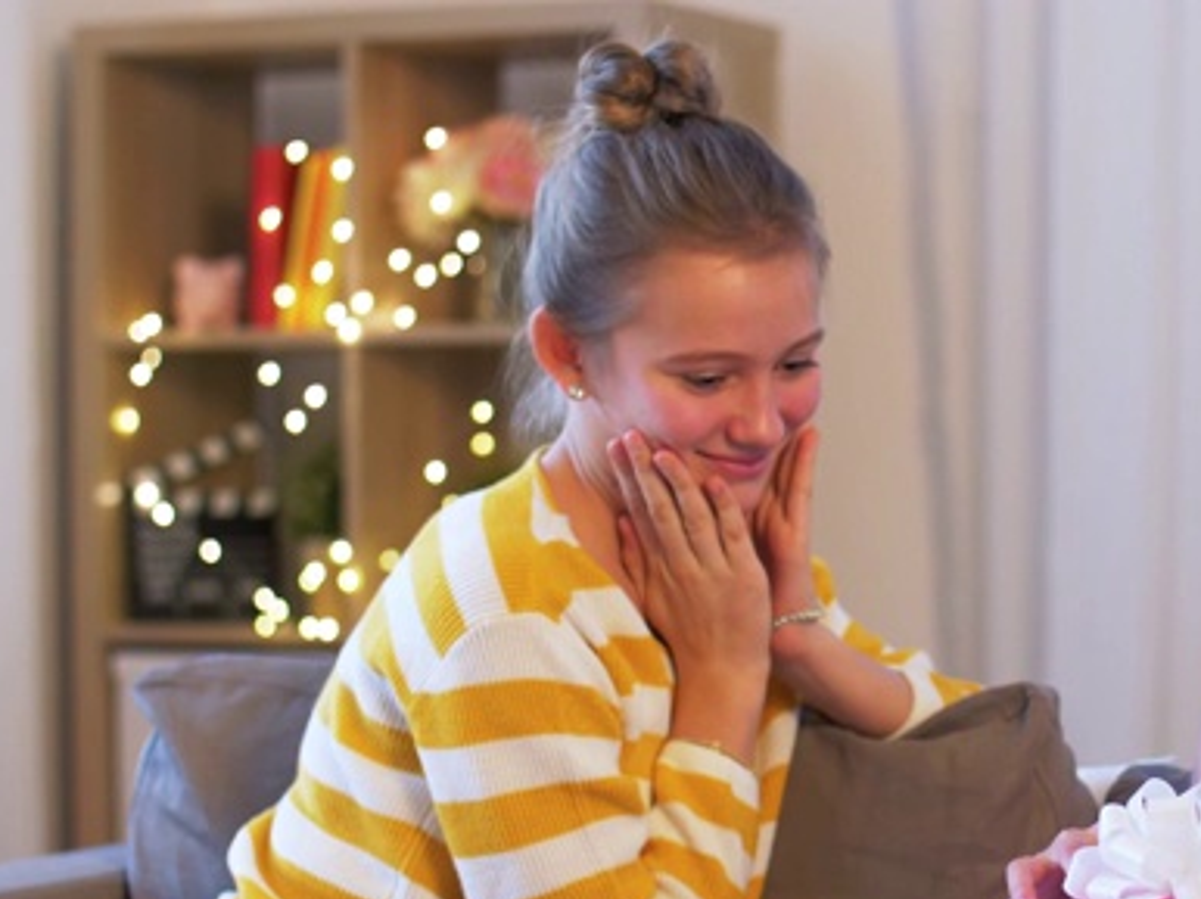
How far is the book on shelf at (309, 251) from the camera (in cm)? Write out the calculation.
Opposite edges: (330, 149), (297, 331)
Real span ≈ 25.6 cm
Span in pixels = sqrt((330 - 297)^2 + (331 - 149)^2) = 185 px
Focal length ≈ 2730 px
Depth = focal length * real span / span in pixels = 2730 * 25.6 / 185 = 377.8 cm
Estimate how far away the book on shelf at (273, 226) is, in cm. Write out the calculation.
Opposite edges: (275, 144), (265, 329)
Real span ≈ 26.0 cm
Span in pixels = sqrt((275 - 265)^2 + (329 - 144)^2) = 185 px
Depth = focal length * real span / span in pixels = 2730 * 26.0 / 185 = 383.7 cm
